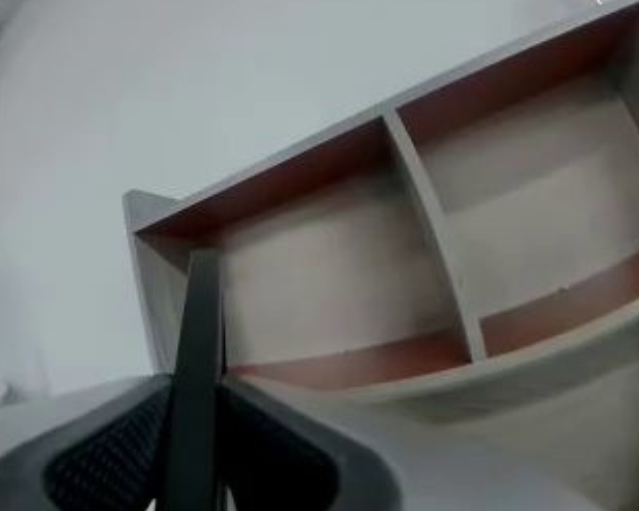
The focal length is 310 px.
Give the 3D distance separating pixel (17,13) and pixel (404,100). 2066 millimetres
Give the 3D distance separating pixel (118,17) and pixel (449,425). 1050 millimetres
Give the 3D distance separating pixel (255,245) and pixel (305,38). 325 millimetres
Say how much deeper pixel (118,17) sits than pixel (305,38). 131 millimetres
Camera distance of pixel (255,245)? 441 millimetres
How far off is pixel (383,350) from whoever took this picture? 362 millimetres
